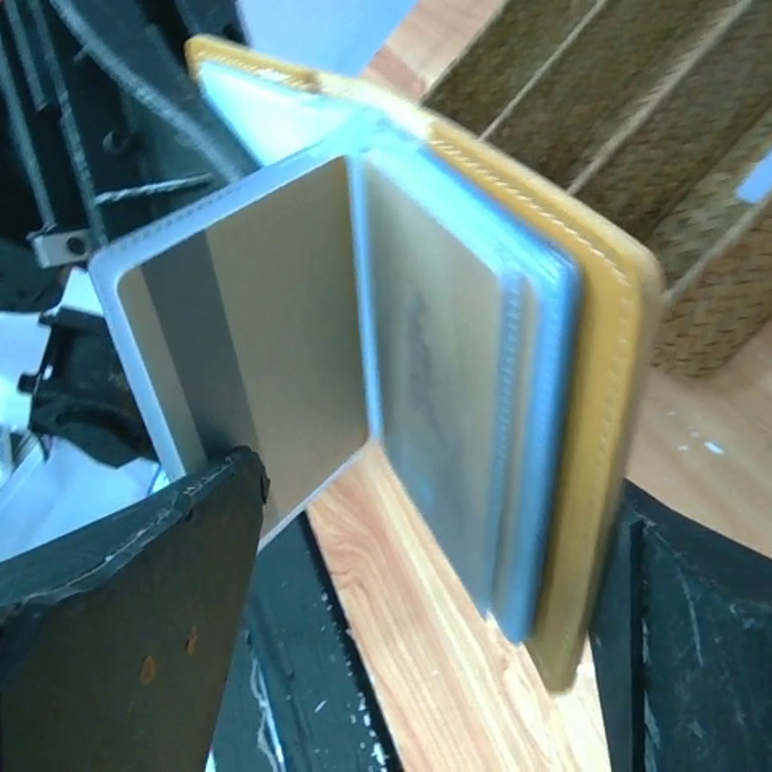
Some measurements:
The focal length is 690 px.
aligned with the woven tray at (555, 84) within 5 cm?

no

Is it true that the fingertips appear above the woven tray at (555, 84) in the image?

no

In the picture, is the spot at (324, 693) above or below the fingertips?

below

